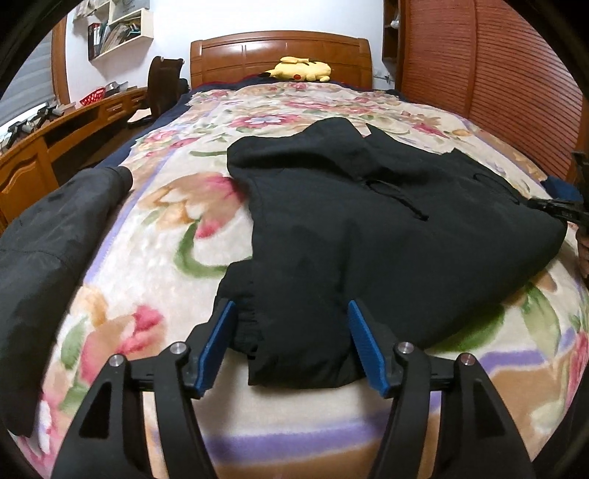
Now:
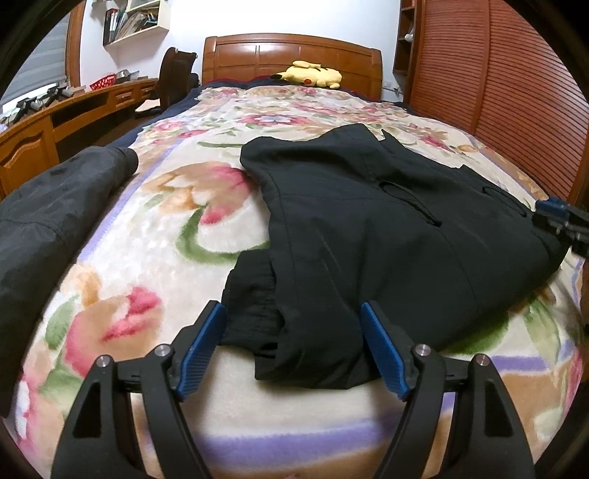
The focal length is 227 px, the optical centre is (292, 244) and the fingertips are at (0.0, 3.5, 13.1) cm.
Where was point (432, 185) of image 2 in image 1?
[420, 178]
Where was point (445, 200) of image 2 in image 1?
[434, 193]
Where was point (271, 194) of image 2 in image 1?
[256, 203]
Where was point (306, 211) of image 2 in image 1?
[288, 217]
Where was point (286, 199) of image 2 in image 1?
[268, 208]
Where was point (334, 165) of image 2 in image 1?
[320, 167]
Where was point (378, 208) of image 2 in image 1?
[363, 207]
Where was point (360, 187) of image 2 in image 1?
[346, 187]
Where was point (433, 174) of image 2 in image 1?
[420, 165]
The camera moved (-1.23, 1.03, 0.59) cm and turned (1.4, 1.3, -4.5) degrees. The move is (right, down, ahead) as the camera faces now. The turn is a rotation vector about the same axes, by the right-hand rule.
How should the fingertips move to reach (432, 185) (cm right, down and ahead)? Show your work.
Same point in image 1: (420, 178)
Lens distortion: too large to triangulate
Estimated depth ≈ 20.7 cm
Right of the camera ≈ 15.2 cm
Down from the camera ≈ -6.5 cm
Offset = (right, down, depth) - fingertips = (15.2, -6.5, 20.7) - (0.0, 3.5, 13.1) = (15.2, -10.0, 7.6) cm
Is that point where the fingertips would close? no
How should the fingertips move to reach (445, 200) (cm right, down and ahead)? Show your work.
Same point in image 1: (434, 193)
Lens distortion: too large to triangulate
Estimated depth ≈ 19.1 cm
Right of the camera ≈ 15.7 cm
Down from the camera ≈ -4.5 cm
Offset = (right, down, depth) - fingertips = (15.7, -4.5, 19.1) - (0.0, 3.5, 13.1) = (15.7, -8.0, 6.0) cm
Is that point where the fingertips would close? no
